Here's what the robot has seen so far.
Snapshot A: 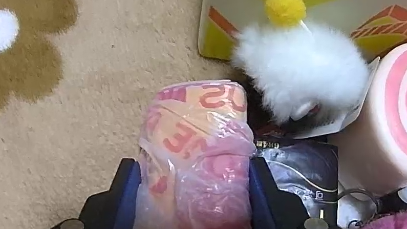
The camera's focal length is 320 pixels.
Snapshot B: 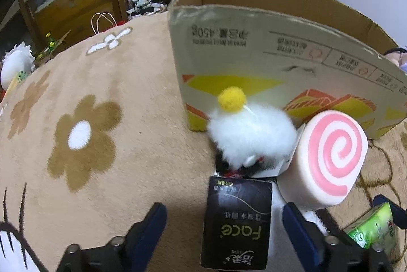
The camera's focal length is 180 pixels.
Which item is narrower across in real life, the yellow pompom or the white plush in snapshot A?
the yellow pompom
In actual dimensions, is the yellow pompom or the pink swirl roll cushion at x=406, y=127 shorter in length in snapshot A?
the yellow pompom
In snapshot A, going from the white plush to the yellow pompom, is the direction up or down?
up
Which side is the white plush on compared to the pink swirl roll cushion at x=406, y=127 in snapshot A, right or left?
left
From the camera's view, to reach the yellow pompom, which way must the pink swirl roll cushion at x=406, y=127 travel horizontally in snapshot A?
left
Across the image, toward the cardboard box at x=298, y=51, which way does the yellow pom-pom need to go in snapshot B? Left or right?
right
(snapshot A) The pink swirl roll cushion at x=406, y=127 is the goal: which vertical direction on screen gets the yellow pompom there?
down
